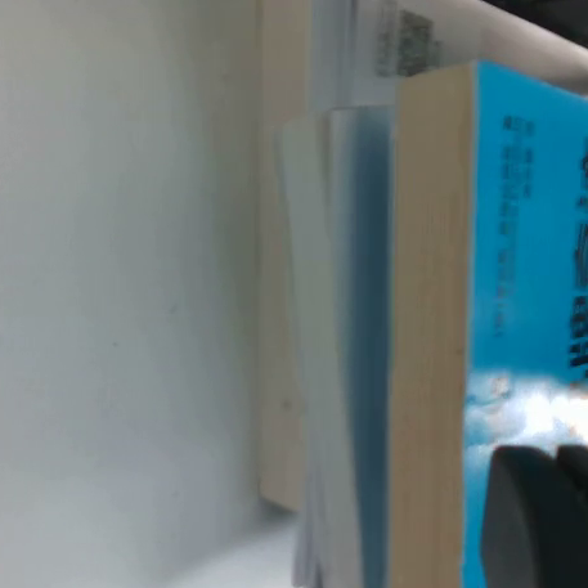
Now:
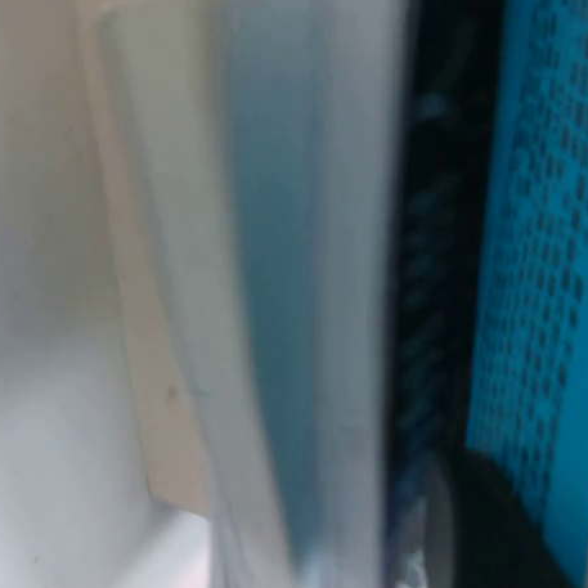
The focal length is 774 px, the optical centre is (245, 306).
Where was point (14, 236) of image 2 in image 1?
[192, 270]
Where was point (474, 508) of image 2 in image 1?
on the gripper
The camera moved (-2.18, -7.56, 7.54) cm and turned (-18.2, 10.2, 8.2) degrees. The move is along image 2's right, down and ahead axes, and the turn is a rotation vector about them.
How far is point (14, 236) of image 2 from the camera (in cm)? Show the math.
In image 1: (192, 270)
Lens distortion: small
Corrected for the turn = (192, 270) rotated by (18.2, -10.2, -8.2) degrees = (17, 26)
Shift in y = 26 - 236 = -210 px
Pixels from centre = 26 - 306 = -280 px
Depth = (focal length * move down - pixels from centre * move ahead) / shift = (774 * (-7.56) - (-280) * 7.54) / (-210) = (-5851.44 - (-2111.2)) / (-210) = -3740.24 / (-210) = 17.8 cm
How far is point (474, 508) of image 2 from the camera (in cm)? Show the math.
In image 1: it moves with the camera, so can't triangulate
Estimated depth: about 9.0 cm
